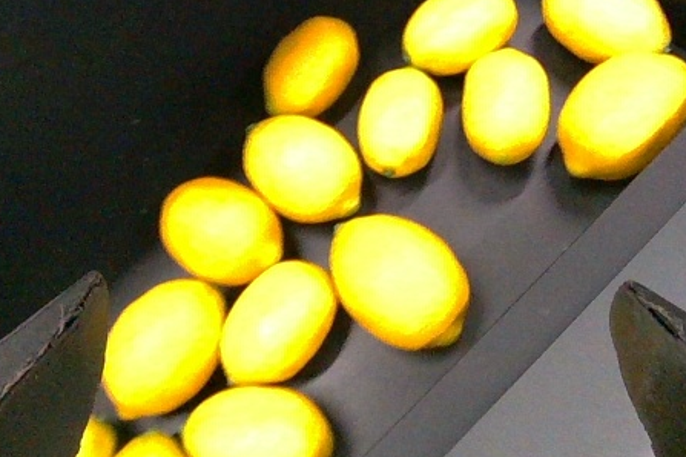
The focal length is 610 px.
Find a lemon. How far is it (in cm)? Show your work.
Pixel: (631, 105)
Edge pixels: (568, 168), (677, 58)
Apparent size = sqrt((677 - 568)^2 + (168 - 58)^2) = 155 px
Physical size ≈ 8.6 cm
Distance = focal length * physical size / apparent size = 610 * 8.6 / 155 = 33.8 cm
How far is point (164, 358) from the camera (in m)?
0.346
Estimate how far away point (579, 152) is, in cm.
34.8
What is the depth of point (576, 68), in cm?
40.2
